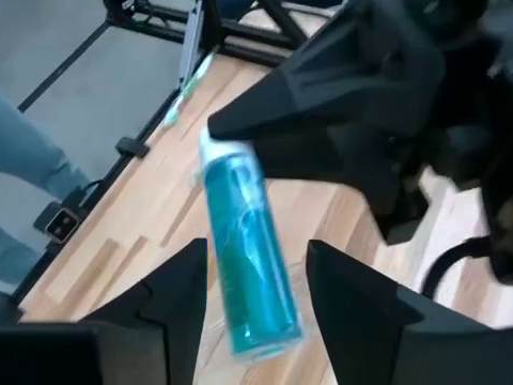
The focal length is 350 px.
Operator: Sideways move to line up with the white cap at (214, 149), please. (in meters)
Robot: 0.015m to the left
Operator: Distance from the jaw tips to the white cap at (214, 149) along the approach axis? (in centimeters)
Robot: 3.7cm
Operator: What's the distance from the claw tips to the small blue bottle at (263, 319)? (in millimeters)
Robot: 21mm
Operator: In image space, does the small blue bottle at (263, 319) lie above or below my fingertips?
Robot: below
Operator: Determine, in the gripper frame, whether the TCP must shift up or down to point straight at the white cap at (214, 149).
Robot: up
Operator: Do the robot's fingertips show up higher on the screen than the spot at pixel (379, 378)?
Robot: yes
